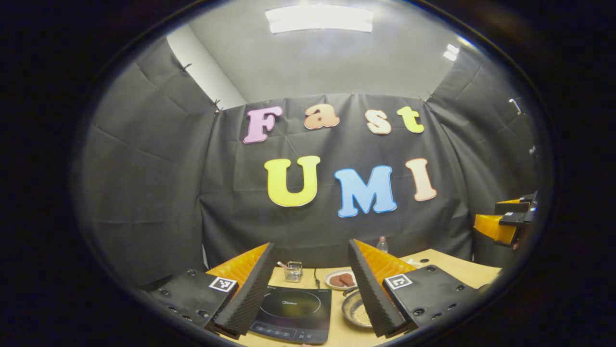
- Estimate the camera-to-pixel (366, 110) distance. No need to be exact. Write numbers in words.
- one hundred ten centimetres
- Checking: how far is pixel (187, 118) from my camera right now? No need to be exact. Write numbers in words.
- eighty-two centimetres
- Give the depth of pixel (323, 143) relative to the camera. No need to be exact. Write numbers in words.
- one hundred two centimetres
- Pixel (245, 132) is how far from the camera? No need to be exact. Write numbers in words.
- one hundred twelve centimetres
